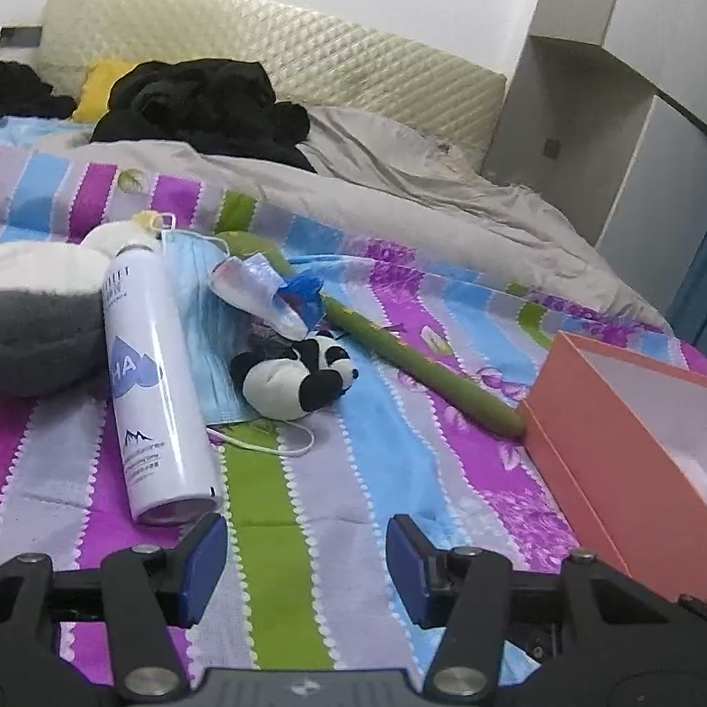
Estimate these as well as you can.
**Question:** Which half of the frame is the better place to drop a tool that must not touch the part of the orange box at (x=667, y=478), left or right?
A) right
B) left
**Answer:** B)

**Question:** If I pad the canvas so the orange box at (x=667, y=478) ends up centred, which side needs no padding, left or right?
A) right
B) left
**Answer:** B)

